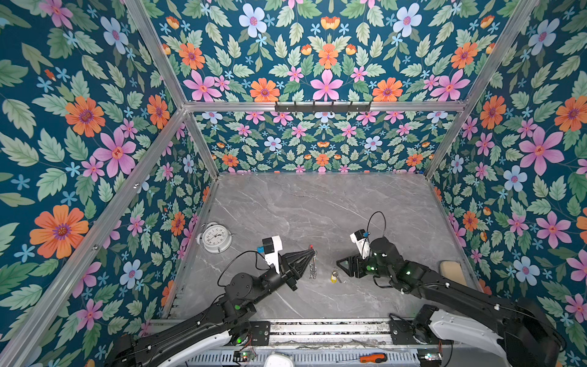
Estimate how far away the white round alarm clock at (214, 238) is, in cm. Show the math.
Opposite edges: (209, 252), (219, 224)
Real size ≈ 12.1 cm
Size in pixels = √((219 - 209)² + (252 - 224)²) = 30 px
Focal length ≈ 220 px
Depth = focal length · real size / size in pixels = 220 · 12.1 / 30 = 88.7 cm
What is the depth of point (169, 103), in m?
0.893
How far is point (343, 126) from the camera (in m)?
1.047
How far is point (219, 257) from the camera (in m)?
0.932
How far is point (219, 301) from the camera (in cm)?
57.7
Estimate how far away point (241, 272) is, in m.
0.539
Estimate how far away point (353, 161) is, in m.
1.214
